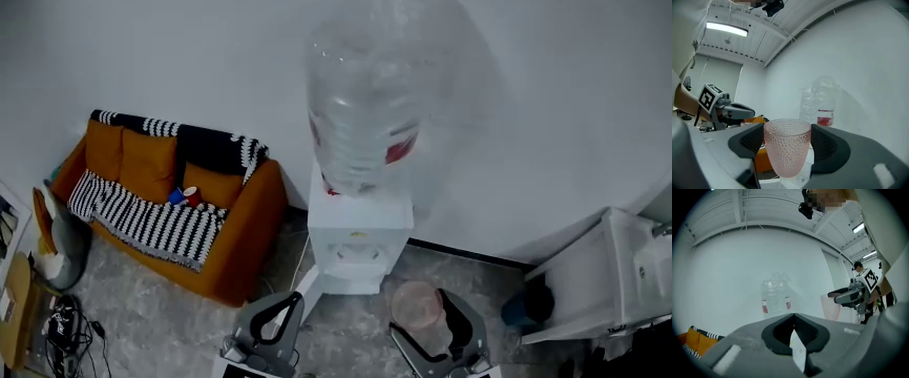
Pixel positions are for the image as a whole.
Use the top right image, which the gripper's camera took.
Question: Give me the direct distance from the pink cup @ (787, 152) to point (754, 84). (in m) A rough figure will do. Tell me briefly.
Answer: Close to 3.0m.

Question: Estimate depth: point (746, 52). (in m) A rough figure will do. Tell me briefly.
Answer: I'd say 2.1m.

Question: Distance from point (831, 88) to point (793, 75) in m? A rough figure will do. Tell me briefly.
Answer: I get 0.9m.

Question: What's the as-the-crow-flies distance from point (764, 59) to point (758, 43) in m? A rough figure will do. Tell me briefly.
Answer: Best guess: 0.9m.

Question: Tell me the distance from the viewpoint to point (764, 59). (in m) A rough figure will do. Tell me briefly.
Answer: Maybe 2.6m.

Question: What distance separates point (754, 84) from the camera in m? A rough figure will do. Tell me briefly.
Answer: Looks like 2.6m.

